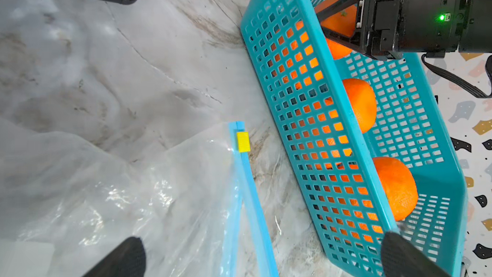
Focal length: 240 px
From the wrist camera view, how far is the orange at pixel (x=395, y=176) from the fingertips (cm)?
Approximately 24.4 centimeters.
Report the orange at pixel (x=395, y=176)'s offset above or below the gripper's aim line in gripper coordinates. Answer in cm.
Down 10.5 centimeters.
